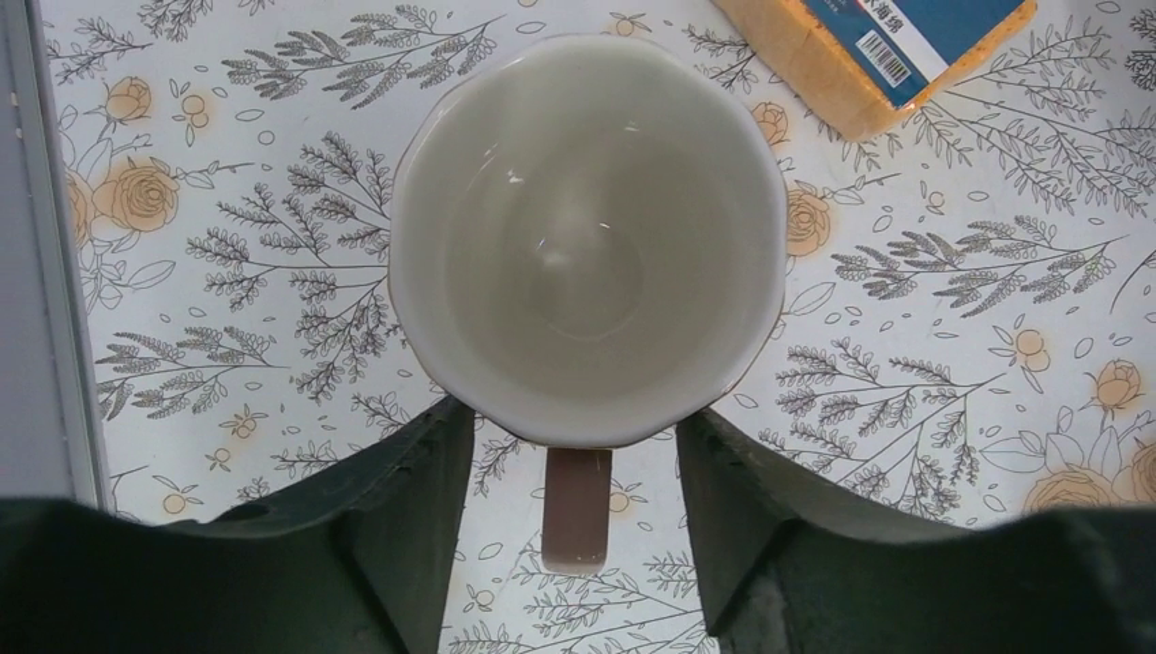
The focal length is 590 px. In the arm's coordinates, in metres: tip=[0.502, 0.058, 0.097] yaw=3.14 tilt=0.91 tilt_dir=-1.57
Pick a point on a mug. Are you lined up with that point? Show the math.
Mug: pixel (588, 248)
Spot straight below the gripper: (572, 407)
Offset right in the image ≈ 0.004 m
Offset up in the image ≈ 0.037 m
Image right, in the arm's axes = (cos(yaw), sin(yaw)) = (cos(3.14), sin(3.14)) = (-1.000, 0.002)
Image up, in the arm's axes = (-sin(yaw), cos(yaw)) = (-0.002, -1.000)
Move = offset right * image right + offset up * image up = 0.004 * (-1.000, 0.002) + 0.037 * (-0.002, -1.000) = (-0.004, -0.037) m
Target = tip + move = (0.502, 0.058) + (-0.004, -0.037) = (0.498, 0.021) m
Length of the move = sqrt((-0.004)^2 + (-0.037)^2) = 0.037 m
Lined up (within 0.02 m)? 0.037 >= 0.02, so no
